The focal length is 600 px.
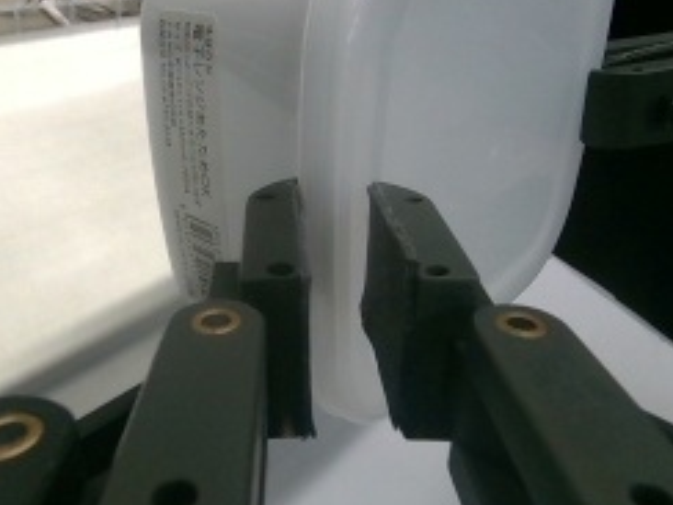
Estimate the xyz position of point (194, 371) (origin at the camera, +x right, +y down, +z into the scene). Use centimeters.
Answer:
(-1.6, 1.3, 6.4)

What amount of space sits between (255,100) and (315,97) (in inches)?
0.85

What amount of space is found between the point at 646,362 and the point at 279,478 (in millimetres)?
371

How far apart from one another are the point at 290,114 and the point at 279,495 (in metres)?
0.29

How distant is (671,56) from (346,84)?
12.7 cm

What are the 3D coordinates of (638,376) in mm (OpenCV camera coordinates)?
(262, 108, 541)

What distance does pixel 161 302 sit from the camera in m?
0.17

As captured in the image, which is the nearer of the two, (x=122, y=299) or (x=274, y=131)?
(x=274, y=131)

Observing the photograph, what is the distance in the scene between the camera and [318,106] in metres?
0.12

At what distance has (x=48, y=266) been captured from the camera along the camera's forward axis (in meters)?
0.17

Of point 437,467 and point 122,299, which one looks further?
point 437,467

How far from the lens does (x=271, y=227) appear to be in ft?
0.32

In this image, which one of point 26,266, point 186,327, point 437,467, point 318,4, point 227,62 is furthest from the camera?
point 437,467

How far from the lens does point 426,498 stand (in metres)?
0.39

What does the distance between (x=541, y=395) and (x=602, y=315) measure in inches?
22.53

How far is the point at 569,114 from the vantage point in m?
0.19

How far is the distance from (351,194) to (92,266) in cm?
9.0

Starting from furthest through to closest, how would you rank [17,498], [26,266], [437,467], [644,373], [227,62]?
[644,373] → [437,467] → [26,266] → [227,62] → [17,498]

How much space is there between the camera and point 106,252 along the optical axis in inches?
7.00

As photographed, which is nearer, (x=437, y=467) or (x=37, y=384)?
(x=37, y=384)

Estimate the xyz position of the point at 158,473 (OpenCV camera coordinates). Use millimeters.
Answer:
(-15, 19, 50)

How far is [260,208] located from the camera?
0.10 metres

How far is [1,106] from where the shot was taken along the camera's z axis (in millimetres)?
211
